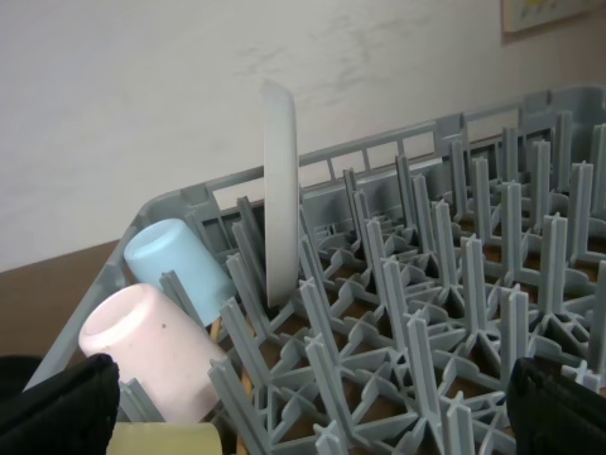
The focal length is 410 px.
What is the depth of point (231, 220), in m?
0.460
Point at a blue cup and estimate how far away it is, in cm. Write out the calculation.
Location: (164, 248)
Edge pixels: (143, 230), (217, 318)
Size in the image = √((217 − 143)² + (318 − 230)²) = 115 px
Real size ≈ 10.2 cm
Depth = focal length × real size ÷ size in the image = 410 × 10.2 ÷ 115 = 36.4 cm
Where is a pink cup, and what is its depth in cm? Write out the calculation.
Location: (139, 329)
Edge pixels: (137, 378), (188, 317)
Size in the image = √((188 − 137)² + (378 − 317)²) = 80 px
Real size ≈ 4.9 cm
Depth = focal length × real size ÷ size in the image = 410 × 4.9 ÷ 80 = 25.1 cm
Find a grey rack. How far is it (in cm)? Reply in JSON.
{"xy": [546, 263], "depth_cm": 28.5}
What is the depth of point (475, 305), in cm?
28.0
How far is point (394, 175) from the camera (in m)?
0.456
